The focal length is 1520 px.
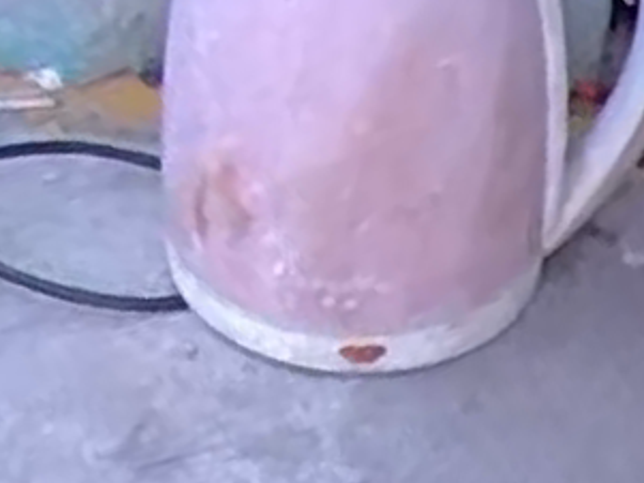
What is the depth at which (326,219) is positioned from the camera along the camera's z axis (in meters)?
0.566

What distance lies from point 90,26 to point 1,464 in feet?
0.877

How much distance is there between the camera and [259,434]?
58.6 centimetres

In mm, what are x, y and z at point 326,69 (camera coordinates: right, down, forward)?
(2, -59, 534)

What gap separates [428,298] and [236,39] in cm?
12.5

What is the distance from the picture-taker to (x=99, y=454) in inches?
22.68

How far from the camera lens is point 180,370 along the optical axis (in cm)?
61.4

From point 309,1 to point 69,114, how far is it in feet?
0.848

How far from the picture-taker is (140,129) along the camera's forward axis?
2.460ft

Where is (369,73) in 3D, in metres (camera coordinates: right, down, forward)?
(0.017, -0.058, 0.535)

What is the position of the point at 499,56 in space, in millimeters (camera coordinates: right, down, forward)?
(64, -67, 551)

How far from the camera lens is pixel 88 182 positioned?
0.704m

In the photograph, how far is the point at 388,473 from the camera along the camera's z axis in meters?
0.566

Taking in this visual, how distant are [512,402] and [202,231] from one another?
0.137 m

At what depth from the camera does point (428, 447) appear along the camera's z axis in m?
0.576

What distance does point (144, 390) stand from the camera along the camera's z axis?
0.606 metres

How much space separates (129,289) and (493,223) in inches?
6.28

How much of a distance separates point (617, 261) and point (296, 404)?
16.8 centimetres
